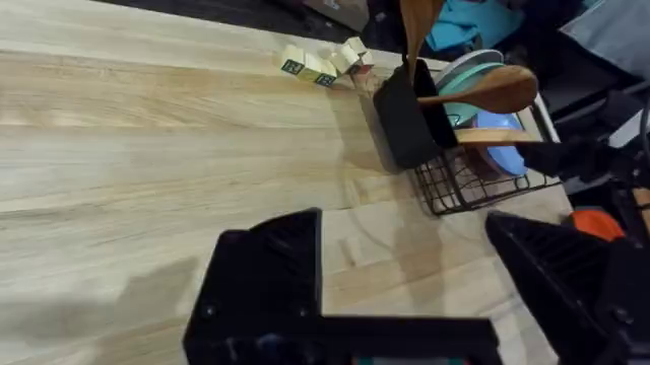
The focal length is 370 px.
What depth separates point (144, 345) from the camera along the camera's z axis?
377mm

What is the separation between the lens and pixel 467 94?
0.55m

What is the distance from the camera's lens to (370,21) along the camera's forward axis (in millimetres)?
2277

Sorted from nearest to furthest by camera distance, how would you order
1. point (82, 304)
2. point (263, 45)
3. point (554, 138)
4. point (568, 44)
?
point (82, 304), point (263, 45), point (554, 138), point (568, 44)

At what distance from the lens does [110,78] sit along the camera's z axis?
17.77 inches

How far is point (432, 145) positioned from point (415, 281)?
22.0 centimetres

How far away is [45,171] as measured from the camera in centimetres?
38.3

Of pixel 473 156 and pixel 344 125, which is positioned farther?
pixel 473 156

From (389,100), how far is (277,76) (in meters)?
0.19

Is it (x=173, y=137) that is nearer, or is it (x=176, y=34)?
(x=173, y=137)

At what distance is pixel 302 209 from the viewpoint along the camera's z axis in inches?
20.87

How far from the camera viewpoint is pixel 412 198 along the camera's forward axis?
662mm

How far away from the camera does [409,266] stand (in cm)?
60.4

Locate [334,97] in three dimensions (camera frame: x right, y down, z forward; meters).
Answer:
(0.022, -0.154, 0.644)

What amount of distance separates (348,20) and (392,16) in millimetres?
490

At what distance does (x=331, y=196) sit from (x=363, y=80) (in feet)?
0.86

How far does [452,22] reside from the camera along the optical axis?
213.6 cm

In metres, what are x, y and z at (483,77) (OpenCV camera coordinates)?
(0.242, -0.162, 0.552)

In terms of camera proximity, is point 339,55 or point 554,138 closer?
point 339,55

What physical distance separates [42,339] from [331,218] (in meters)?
0.36

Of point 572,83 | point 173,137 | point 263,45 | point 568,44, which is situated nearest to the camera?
point 173,137

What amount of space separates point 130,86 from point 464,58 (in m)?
0.53

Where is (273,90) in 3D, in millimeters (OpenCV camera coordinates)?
(-76, -150, 579)
